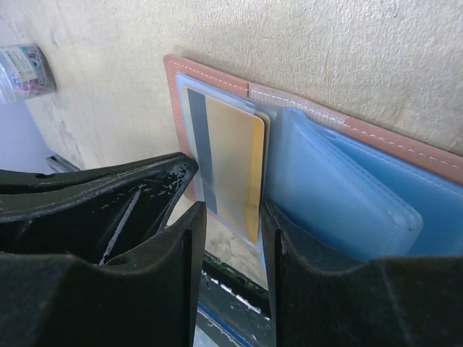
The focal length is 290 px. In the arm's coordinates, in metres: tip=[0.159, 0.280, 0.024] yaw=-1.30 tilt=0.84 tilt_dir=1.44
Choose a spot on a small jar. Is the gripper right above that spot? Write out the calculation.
Small jar: at (26, 76)
Spot straight below the gripper: (246, 199)
Gap right in the image ≈ -0.312 m
Gap up in the image ≈ 0.016 m
Image right, in the arm's axes = (cos(yaw), sin(yaw)) = (cos(-1.30), sin(-1.30)) = (0.267, -0.964)
Image up, in the arm's axes = (-sin(yaw), cos(yaw)) = (0.964, 0.267)
Move = gap right * image right + gap up * image up = -0.312 * (0.267, -0.964) + 0.016 * (0.964, 0.267) = (-0.068, 0.305) m
New position = tip + move = (0.159, 0.280) + (-0.068, 0.305) = (0.091, 0.585) m
Distance to move = sqrt((-0.068)^2 + 0.305^2) = 0.312 m
Lined up (within 0.02 m)? 0.312 >= 0.02, so no
